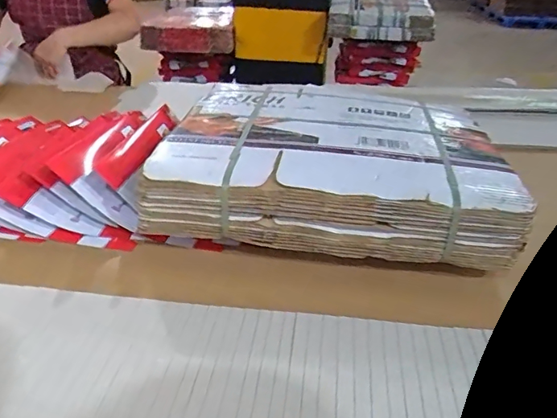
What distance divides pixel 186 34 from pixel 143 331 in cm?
200.9

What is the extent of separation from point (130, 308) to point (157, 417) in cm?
16.0

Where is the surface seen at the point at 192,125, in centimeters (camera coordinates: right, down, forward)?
(-14.3, -13.9, 79.0)

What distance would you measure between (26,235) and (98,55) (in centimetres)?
108.2

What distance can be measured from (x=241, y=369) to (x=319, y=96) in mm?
571

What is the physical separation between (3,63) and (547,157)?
1464 millimetres

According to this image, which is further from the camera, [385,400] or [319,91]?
[319,91]

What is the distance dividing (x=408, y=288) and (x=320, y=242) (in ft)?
0.422

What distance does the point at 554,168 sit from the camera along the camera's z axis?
36.72 inches

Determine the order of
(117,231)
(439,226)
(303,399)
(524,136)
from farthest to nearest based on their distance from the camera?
(524,136) → (117,231) → (439,226) → (303,399)

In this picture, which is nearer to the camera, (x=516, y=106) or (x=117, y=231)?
(x=117, y=231)

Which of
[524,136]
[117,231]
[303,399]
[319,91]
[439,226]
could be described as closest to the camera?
[303,399]

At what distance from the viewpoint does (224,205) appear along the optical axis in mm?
621

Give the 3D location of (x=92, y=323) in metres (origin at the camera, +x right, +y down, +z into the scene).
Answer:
(-0.216, 0.133, 0.549)

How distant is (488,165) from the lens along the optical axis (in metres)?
0.660

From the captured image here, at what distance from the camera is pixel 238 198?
0.614 m

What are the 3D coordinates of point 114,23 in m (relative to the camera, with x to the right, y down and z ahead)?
(-0.543, -0.615, 1.573)

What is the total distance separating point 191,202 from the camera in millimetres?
626

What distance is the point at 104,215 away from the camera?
719 millimetres

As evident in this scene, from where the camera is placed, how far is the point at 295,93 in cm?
91.9

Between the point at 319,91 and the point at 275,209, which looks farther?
the point at 319,91

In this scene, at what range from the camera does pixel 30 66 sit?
1436 mm

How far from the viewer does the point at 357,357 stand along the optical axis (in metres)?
0.510
